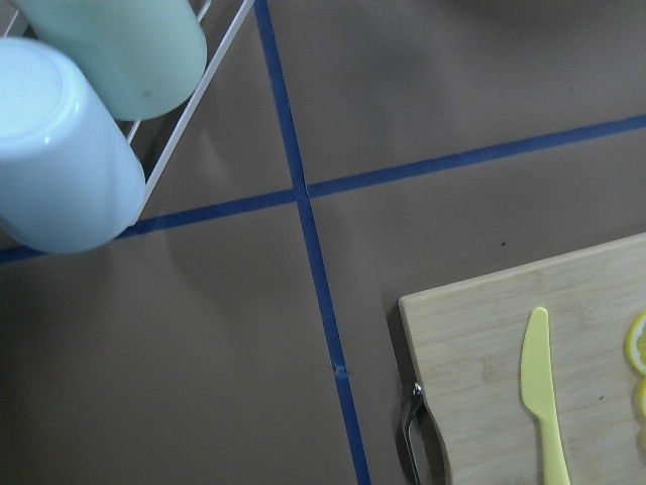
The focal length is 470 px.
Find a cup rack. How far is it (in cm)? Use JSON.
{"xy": [153, 138], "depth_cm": 33.0}
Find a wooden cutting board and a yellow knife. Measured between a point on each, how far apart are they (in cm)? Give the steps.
Wooden cutting board: pixel (465, 325), depth ≈ 33.4 cm
Yellow knife: pixel (537, 386), depth ≈ 33.6 cm
Gap in the image plane ≈ 6.8 cm
Depth gap = 33.6 - 33.4 = 0.2 cm
Total distance = √(gap in the image plane² + depth gap²) = √(6.8² + 0.2²) = 6.8 cm
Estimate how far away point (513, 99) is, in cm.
33.7
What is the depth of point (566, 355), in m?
0.34
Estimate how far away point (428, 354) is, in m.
0.34
